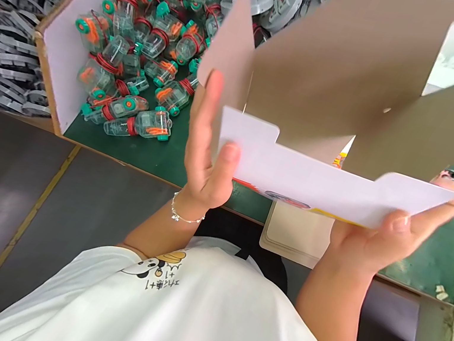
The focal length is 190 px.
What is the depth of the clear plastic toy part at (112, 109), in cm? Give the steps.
Endpoints: (84, 120), (146, 100)
Actual size: about 13.0 cm
Apparent size = sqrt((146 - 84)^2 + (120 - 100)^2) = 65 px
Distance = focal length * actual size / apparent size = 190 * 13.0 / 65 = 38.0 cm
